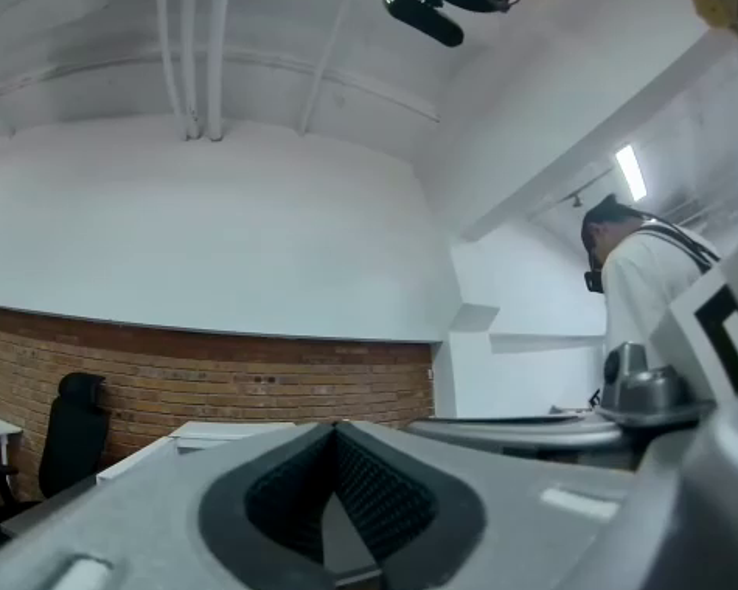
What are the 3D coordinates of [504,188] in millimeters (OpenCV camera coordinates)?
(859, -671, 1350)

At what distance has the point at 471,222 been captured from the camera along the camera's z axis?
5.163 ft

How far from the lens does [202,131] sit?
126.8 centimetres

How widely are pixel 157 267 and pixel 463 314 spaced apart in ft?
5.881

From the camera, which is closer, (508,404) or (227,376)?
(227,376)

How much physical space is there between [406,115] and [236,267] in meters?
1.797

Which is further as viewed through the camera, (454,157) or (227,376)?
(454,157)

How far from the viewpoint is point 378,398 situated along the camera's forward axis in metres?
1.347

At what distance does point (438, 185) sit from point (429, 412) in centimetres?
174.8

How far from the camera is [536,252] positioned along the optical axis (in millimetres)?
2753

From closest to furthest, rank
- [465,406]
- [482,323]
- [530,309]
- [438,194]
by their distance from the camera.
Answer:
[465,406]
[482,323]
[438,194]
[530,309]

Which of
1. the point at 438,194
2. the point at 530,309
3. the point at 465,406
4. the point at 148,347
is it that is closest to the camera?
the point at 148,347

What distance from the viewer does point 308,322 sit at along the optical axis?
46.58 inches

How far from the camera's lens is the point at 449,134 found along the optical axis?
1.742 metres

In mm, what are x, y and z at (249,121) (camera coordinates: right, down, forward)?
(-901, -1411, 1497)

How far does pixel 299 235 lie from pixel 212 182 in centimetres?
66.4

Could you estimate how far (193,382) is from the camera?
92.5 cm

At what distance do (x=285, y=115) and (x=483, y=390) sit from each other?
2536mm

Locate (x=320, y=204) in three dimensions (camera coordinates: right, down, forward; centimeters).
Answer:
(-30.9, -61.0, 149.1)

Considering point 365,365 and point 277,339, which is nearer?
point 277,339

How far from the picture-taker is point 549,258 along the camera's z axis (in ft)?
9.587

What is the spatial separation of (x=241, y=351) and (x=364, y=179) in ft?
5.018

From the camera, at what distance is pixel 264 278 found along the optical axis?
1.153 meters
